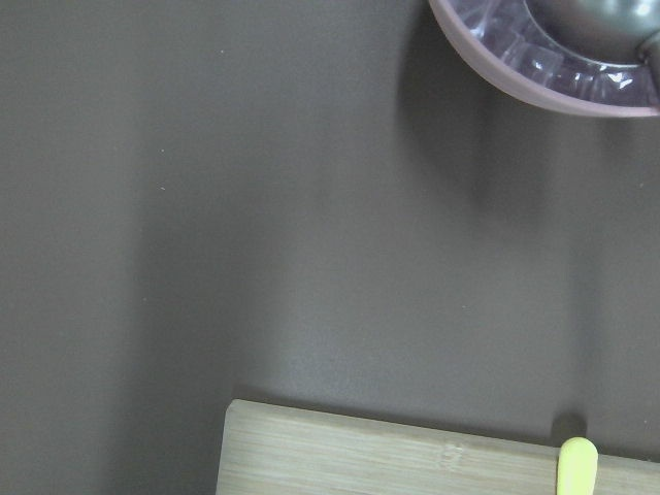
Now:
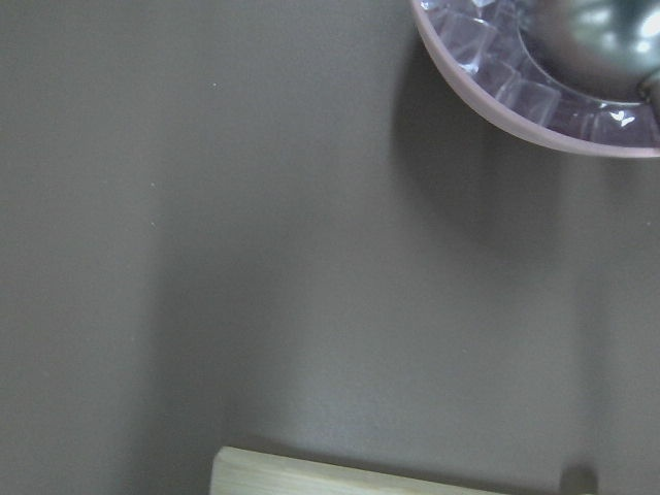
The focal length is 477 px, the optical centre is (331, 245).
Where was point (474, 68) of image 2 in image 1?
[480, 33]
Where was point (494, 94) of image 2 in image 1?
[499, 56]
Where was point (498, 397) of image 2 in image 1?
[495, 350]
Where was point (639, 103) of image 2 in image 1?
[638, 65]
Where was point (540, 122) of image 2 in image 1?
[542, 84]
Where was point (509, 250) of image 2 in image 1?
[508, 211]
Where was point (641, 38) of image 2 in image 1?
[641, 2]
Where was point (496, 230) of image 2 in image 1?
[495, 192]
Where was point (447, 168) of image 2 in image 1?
[449, 132]
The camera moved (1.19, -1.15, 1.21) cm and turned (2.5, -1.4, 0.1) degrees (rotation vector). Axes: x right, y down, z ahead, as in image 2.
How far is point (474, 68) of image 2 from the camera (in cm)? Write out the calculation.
Same point in image 1: (480, 33)
Lens distortion: small
Corrected for the turn = (480, 33) rotated by (-2.5, 1.4, -0.1) degrees = (490, 56)
Shift in x = 490 − 474 = 16 px
Pixels from centre = 490 − 331 = 159 px
Depth = (focal length × move right − pixels from centre × move ahead) / shift = (477 × 1.19 − 159 × 1.21) / 16 = (567.63 − 192.39) / 16 = 375.24 / 16 = 23.5 cm
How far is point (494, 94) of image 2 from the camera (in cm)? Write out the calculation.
Same point in image 1: (499, 56)
Lens distortion: small
Corrected for the turn = (499, 56) rotated by (-2.5, 1.4, -0.1) degrees = (509, 78)
Shift in y = 78 − 94 = -16 px
Pixels from centre = 78 − 245 = -167 px
Depth = (focal length × move down − pixels from centre × move ahead) / shift = (477 × (-1.15) − (-167) × 1.21) / (-16) = (-548.55 − (-202.07)) / (-16) = -346.48 / (-16) = 21.7 cm
